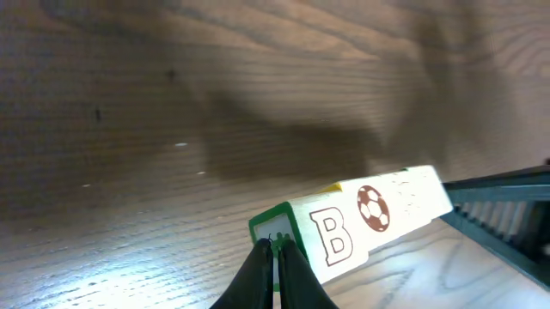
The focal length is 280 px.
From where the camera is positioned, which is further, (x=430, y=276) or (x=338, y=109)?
(x=430, y=276)

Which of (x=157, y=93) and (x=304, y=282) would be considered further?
(x=157, y=93)

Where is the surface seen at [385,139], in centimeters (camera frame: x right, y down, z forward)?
(8.8, -1.3, 22.6)

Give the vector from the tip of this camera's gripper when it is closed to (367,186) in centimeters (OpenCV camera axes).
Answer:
(4.0, -2.0, 2.6)

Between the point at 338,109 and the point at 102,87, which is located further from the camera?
the point at 338,109

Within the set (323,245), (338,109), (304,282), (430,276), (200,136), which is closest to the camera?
(304,282)

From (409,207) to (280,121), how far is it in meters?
0.087

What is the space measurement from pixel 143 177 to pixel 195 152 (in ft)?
0.091

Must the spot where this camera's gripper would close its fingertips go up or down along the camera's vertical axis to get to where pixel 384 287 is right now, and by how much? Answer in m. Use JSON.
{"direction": "down", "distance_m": 0.074}

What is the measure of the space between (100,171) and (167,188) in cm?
3.0

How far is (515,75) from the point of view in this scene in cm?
36.7

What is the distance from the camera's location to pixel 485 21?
0.322m

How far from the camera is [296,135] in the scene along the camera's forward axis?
0.589ft

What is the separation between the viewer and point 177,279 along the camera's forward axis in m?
0.141

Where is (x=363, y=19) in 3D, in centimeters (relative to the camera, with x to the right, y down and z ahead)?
(6.6, -10.5, 21.3)

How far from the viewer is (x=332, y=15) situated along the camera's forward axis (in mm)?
196

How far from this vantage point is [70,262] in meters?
0.117

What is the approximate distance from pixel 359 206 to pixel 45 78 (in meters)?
0.139

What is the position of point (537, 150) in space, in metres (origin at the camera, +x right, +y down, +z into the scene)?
(0.389, -0.007, 0.413)

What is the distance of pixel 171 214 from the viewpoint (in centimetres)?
13.9

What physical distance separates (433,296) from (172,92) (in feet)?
0.952

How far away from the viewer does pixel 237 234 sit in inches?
6.22

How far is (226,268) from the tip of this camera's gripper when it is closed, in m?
0.071

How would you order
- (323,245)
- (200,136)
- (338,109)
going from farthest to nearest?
(338,109)
(200,136)
(323,245)

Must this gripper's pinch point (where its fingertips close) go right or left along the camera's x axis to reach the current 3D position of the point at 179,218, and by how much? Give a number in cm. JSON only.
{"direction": "left", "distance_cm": 4.9}

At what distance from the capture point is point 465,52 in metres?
0.297

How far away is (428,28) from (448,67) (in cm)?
4.7
